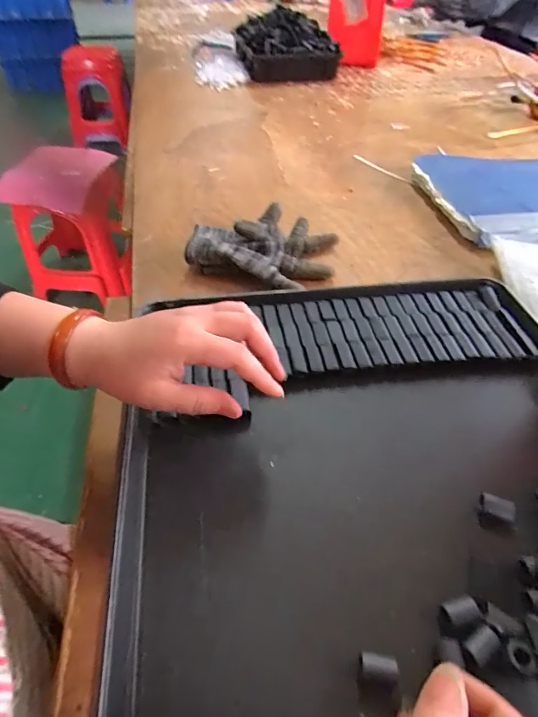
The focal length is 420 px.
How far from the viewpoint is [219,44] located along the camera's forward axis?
133.8cm

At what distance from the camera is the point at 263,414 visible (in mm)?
370

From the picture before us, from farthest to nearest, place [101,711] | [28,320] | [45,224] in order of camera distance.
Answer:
1. [45,224]
2. [28,320]
3. [101,711]

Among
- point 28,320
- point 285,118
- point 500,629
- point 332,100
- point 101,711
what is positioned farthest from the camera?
point 332,100

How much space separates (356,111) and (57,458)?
1.24m

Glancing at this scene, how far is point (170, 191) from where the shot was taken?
2.163 ft

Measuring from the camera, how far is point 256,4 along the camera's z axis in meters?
2.18

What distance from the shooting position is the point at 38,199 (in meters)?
1.27

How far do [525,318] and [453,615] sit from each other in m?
0.30

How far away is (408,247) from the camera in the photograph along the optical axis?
0.56 meters

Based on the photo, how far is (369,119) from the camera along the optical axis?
91.5cm

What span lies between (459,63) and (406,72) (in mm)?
203

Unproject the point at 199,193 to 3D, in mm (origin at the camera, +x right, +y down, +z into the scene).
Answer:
(-113, -270, 655)

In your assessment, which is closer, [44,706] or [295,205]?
[44,706]

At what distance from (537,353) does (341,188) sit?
390 mm

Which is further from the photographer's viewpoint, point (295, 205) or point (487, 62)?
point (487, 62)

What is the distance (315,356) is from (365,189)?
39.9 cm

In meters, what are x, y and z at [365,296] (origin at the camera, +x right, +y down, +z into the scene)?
(0.103, -0.072, 0.459)

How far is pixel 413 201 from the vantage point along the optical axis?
63.5cm

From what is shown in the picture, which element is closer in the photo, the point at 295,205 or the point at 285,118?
the point at 295,205

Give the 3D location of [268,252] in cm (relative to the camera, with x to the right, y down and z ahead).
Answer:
(-0.2, -12.9, 48.9)

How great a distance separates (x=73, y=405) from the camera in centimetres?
131.1

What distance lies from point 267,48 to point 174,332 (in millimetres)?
1118
